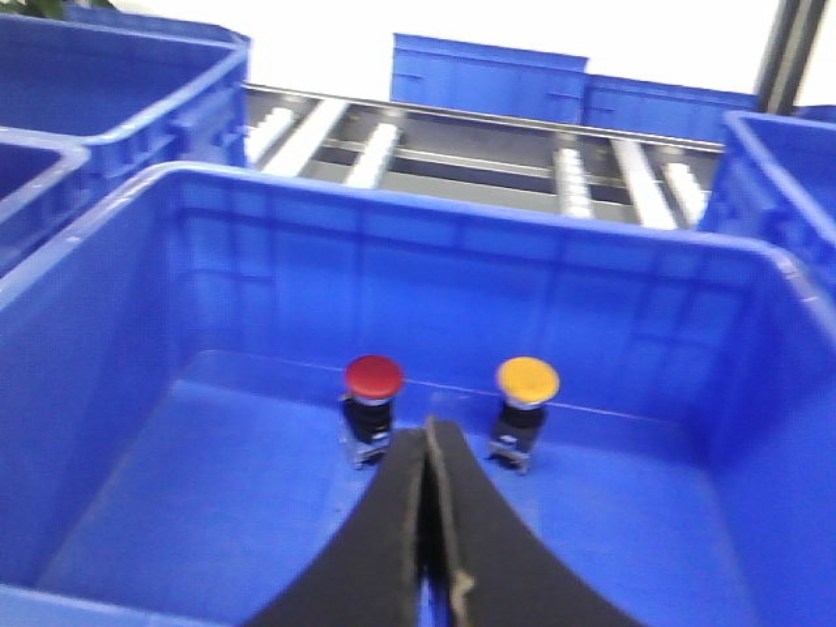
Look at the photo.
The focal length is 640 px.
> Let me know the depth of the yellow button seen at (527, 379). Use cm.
Its depth is about 41.9 cm.
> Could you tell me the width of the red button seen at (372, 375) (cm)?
About 3.7 cm.
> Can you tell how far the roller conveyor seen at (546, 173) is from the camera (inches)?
Roughly 43.2 in.
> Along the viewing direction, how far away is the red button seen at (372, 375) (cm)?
Somewhere near 41.6 cm.
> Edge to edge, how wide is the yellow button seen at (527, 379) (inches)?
Best guess: 1.5 in.
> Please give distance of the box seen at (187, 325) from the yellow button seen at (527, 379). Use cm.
roughly 26.3 cm
